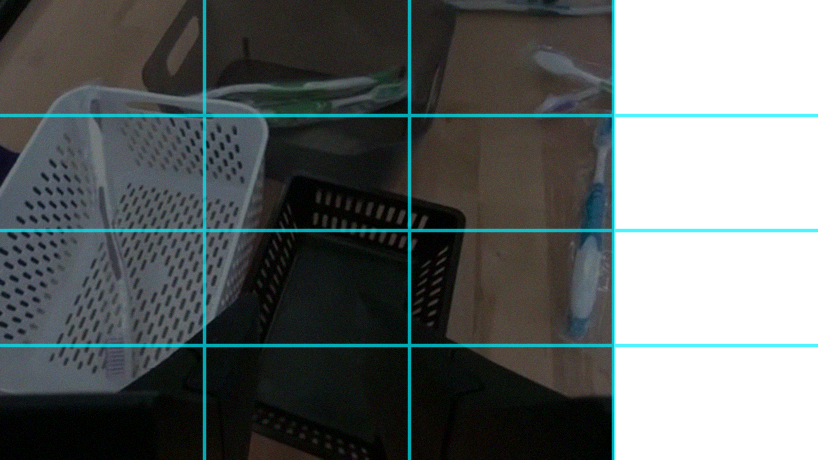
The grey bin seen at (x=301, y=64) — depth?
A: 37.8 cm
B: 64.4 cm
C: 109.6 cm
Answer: A
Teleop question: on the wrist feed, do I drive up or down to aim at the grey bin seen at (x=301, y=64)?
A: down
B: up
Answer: B
